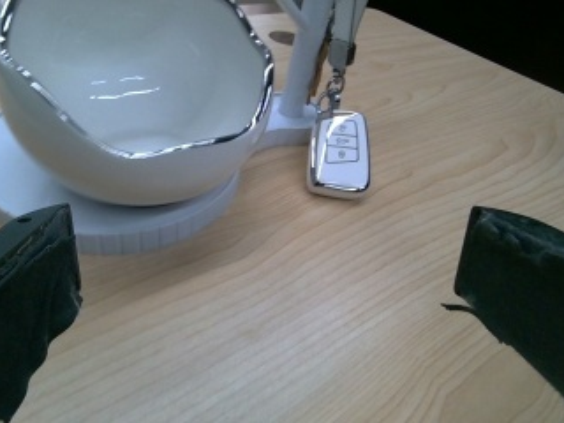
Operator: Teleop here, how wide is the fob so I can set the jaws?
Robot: 1.6 inches.
